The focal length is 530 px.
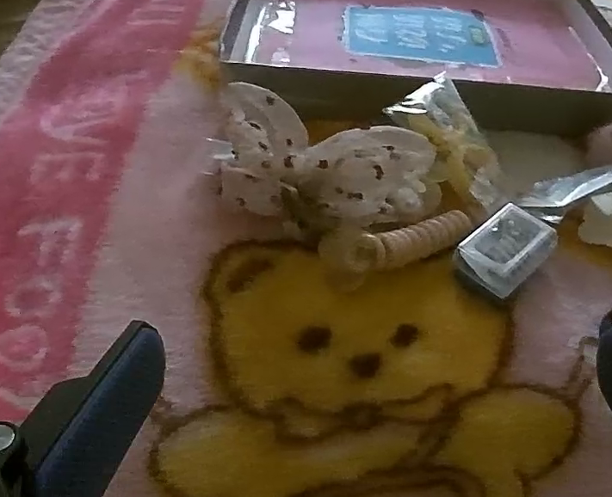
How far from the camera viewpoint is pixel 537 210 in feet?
0.885

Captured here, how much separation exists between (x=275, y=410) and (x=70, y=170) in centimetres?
19.3

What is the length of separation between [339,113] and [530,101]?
0.407 ft

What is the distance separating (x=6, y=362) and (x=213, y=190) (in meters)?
0.146

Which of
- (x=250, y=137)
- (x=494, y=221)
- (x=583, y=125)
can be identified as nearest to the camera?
(x=250, y=137)

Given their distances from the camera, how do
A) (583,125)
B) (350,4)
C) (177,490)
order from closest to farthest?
(177,490) → (583,125) → (350,4)

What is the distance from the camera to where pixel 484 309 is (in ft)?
0.792

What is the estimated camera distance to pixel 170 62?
37.5 centimetres

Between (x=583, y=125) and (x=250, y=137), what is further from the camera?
(x=583, y=125)

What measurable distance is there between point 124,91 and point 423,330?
0.263 meters

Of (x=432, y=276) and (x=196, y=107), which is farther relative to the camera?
(x=196, y=107)

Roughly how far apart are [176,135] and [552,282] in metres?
0.237

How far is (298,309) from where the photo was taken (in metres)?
0.243

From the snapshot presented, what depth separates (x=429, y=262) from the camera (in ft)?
0.853

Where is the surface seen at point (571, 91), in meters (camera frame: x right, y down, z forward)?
(0.169, -0.099, 0.299)

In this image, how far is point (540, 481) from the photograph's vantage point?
19.9cm

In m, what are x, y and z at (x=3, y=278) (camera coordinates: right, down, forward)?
(-0.164, 0.020, 0.253)

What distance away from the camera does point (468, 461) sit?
0.667 ft

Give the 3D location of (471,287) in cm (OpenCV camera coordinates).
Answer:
(8.0, 2.0, 24.9)

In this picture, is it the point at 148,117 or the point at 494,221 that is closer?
the point at 494,221

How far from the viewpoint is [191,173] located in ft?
0.986

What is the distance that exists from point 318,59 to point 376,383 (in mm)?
246

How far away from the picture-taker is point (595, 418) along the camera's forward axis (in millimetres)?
207
